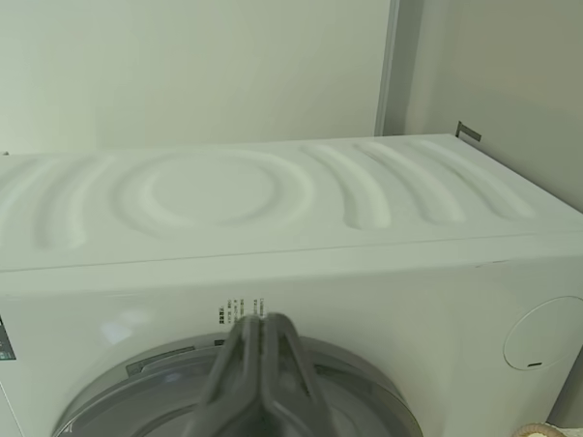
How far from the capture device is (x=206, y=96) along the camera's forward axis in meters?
0.913

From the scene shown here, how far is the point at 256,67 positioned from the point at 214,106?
4.23 inches

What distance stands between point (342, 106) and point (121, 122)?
0.423 metres

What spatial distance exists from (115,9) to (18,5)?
0.507ft

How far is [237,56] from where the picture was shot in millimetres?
911

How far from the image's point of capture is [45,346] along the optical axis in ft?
1.245

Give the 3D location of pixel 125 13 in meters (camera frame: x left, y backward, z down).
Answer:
(0.282, -0.834, -0.347)

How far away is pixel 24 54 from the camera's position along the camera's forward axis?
82.6 cm

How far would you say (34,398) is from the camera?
405 mm

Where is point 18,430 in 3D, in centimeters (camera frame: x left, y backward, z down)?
(25.6, -41.9, 19.8)

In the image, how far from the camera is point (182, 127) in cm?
91.1

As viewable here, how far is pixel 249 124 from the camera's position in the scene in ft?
3.052

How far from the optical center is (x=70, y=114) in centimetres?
88.4

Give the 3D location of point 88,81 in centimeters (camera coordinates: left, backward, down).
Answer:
(36.3, -86.6, -24.4)

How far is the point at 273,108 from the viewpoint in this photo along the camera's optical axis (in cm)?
94.0
